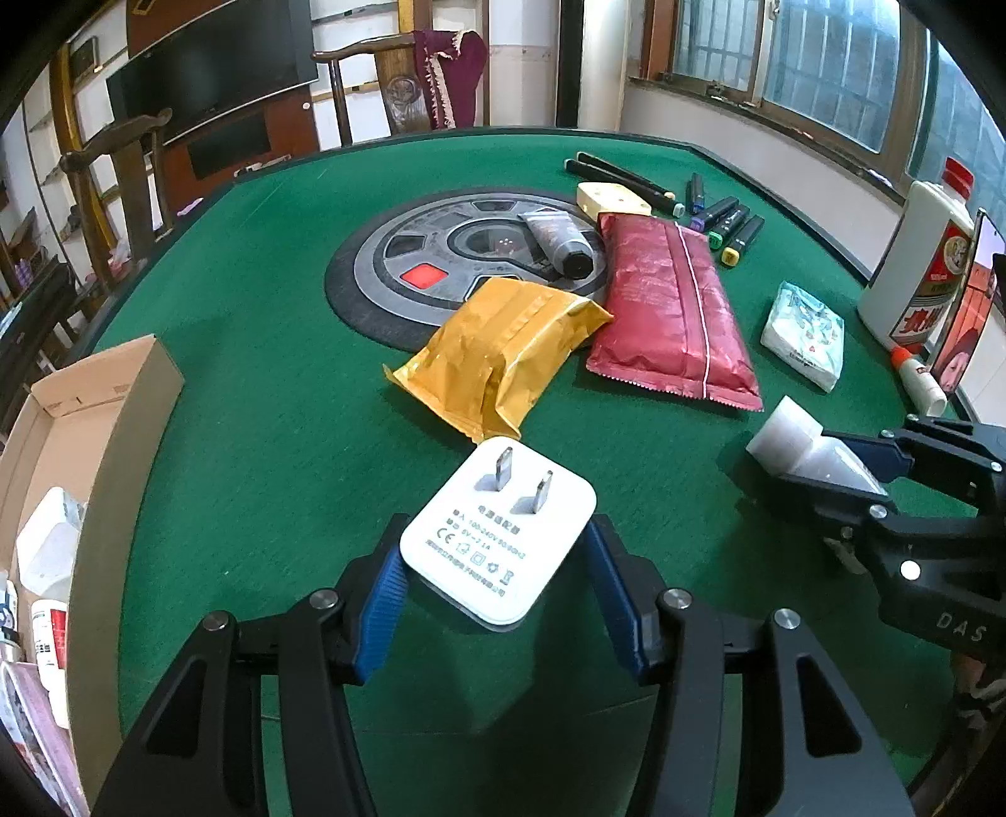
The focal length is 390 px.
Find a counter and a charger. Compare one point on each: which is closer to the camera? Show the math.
Counter: at (264, 351), depth ≈ 18.4 cm
Charger: at (496, 540), depth ≈ 9.9 cm
Depths: 9.9 < 18.4
Closer to the camera: charger
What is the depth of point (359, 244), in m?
0.25
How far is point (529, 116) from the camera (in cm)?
169.0
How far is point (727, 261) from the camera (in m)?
0.24
